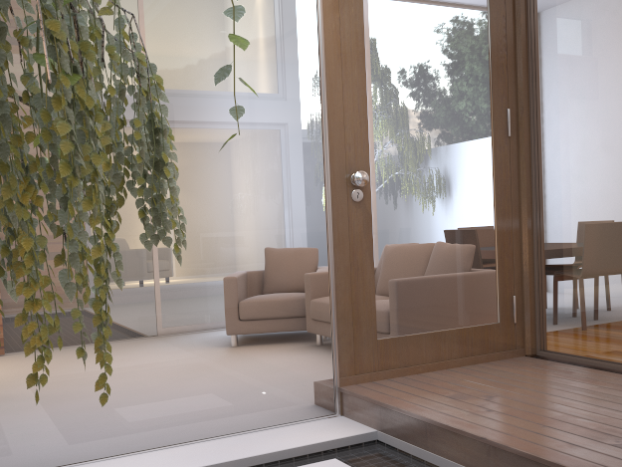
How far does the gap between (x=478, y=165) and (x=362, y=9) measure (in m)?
0.96

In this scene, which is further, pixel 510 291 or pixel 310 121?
pixel 510 291

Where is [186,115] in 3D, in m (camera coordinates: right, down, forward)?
(-0.51, -0.49, 3.76)

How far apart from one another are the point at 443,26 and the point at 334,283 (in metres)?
1.40

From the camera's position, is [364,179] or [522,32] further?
[522,32]

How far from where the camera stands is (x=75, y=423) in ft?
11.8

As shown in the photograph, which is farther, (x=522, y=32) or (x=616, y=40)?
(x=522, y=32)

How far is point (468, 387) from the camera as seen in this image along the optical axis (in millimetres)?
3693

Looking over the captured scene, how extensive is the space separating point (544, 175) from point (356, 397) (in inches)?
59.3

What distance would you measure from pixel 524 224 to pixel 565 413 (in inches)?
59.8

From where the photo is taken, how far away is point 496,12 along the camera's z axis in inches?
170

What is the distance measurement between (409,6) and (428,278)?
1.34m

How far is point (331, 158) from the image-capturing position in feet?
13.1

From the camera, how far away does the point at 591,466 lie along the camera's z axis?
7.74 ft

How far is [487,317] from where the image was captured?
431 cm

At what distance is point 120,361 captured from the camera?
366 centimetres

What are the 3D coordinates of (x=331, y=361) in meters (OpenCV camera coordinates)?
(0.11, 0.60, 3.99)

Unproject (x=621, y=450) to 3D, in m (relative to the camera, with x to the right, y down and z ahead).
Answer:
(0.98, 0.69, 2.48)

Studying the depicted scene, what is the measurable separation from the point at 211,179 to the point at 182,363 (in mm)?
790

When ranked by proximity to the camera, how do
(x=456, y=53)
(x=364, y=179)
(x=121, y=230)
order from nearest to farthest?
(x=121, y=230) → (x=364, y=179) → (x=456, y=53)

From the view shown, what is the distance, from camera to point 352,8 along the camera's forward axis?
403 centimetres

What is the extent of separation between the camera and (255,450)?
3.52 meters

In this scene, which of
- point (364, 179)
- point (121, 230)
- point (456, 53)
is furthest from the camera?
point (456, 53)
